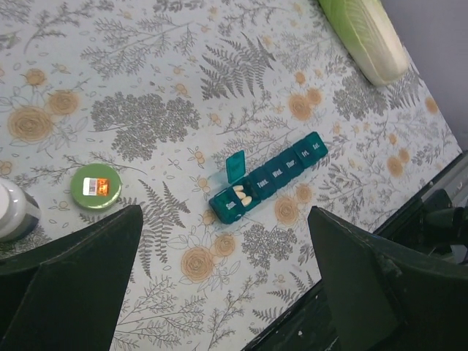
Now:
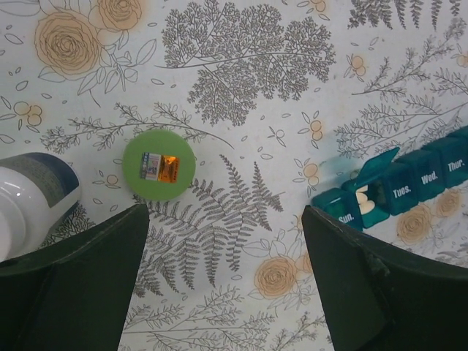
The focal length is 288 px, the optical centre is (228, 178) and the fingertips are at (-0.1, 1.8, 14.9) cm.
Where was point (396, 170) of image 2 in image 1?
[256, 171]
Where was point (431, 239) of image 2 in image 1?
[302, 220]
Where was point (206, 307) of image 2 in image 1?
[147, 297]
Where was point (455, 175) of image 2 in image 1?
[294, 170]
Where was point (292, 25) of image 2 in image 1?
[170, 102]
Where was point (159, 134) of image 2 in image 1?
[94, 166]
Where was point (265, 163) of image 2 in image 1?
[170, 181]
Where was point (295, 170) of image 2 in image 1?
[192, 184]
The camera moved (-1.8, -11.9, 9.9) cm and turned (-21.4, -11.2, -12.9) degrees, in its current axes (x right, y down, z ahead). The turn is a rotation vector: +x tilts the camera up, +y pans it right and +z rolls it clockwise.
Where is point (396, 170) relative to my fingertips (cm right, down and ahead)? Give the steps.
In image 1: (256, 171)
Lens distortion: small
Corrected for the turn = (256, 171) rotated by (21.4, 11.2, 12.9) degrees = (334, 69)
Shift in y = 69 - 170 = -101 px
Pixels from centre = 69 - 178 = -109 px
Depth = (focal length * move down - pixels from centre * move ahead) / shift = (288 * (-11.9) - (-109) * 9.9) / (-101) = (-3427.2 - (-1079.1)) / (-101) = -2348.1 / (-101) = 23.2 cm
Right of the camera ~ 13.7 cm
Down from the camera ~ -0.7 cm
From the fingertips = (right, down, depth) - fingertips = (13.7, -0.7, 23.2) - (-0.1, 1.8, 14.9) = (13.8, -2.5, 8.3) cm
If I closed now, would that point be between the fingertips? no
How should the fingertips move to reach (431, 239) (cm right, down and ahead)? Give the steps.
In image 1: (302, 220)
Lens distortion: small
Corrected for the turn = (302, 220) rotated by (21.4, 11.2, 12.9) degrees = (367, 134)
Shift in y = 134 - 239 = -105 px
Pixels from centre = 134 - 178 = -44 px
Depth = (focal length * move down - pixels from centre * move ahead) / shift = (288 * (-11.9) - (-44) * 9.9) / (-105) = (-3427.2 - (-435.6)) / (-105) = -2991.6 / (-105) = 28.5 cm
Right of the camera ~ 20.4 cm
Down from the camera ~ 6.2 cm
From the fingertips = (right, down, depth) - fingertips = (20.4, 6.2, 28.5) - (-0.1, 1.8, 14.9) = (20.5, 4.4, 13.6) cm
If I closed now, would that point be between the fingertips? no
